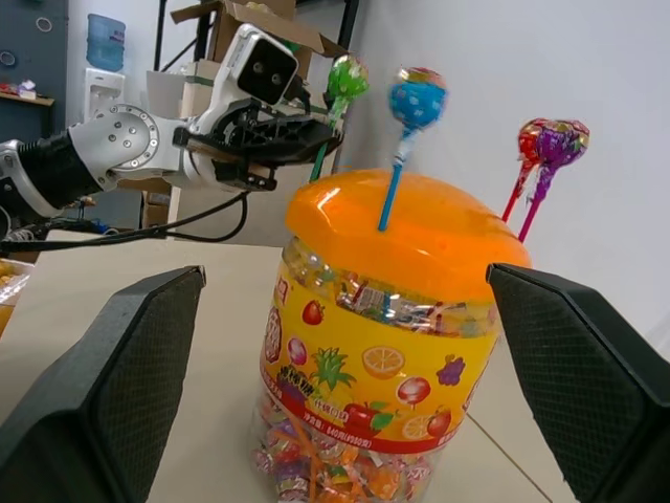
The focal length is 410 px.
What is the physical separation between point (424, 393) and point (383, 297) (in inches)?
2.31

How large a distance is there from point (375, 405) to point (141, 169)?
0.804ft

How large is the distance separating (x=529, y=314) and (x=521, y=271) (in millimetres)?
11

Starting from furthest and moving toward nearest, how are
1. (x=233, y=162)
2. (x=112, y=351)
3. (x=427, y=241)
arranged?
(x=233, y=162), (x=427, y=241), (x=112, y=351)

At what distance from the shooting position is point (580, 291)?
0.074 meters

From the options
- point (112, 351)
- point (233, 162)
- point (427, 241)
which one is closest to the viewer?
point (112, 351)

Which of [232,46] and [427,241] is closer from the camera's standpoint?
[427,241]

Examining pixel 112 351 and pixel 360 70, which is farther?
pixel 360 70

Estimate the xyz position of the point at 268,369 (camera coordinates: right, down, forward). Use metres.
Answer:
(-0.036, 0.071, 0.247)

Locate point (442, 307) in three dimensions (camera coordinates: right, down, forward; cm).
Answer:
(5.3, 2.7, 19.3)

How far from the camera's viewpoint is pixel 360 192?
21.8cm

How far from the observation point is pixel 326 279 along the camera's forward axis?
0.682 feet

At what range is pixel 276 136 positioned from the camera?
28.3 cm

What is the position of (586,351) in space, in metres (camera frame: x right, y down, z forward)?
(0.042, 0.016, 0.066)

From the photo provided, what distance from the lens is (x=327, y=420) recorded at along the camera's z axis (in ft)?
0.743

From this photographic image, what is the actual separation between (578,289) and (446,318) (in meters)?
0.124

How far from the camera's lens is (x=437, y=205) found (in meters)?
0.214

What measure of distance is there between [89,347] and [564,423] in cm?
8.0

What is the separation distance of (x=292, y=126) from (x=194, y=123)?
0.095 meters

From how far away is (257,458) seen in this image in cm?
28.4

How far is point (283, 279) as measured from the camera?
23.9cm

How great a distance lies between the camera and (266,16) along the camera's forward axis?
100.0 cm

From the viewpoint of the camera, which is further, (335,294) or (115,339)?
(335,294)
